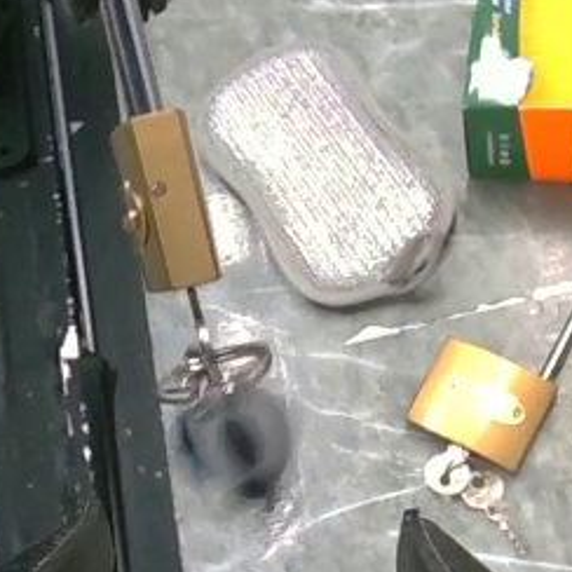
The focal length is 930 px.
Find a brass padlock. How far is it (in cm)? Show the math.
Location: (167, 226)
Endpoints: (143, 116), (182, 290)
Size in pixels = sqrt((182 - 143)^2 + (290 - 116)^2) = 178 px
Physical size: about 2.6 cm
Depth = focal length * physical size / size in pixels = 930 * 2.6 / 178 = 13.6 cm
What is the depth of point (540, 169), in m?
0.44
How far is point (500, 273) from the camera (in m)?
0.45
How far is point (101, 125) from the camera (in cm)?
52.7
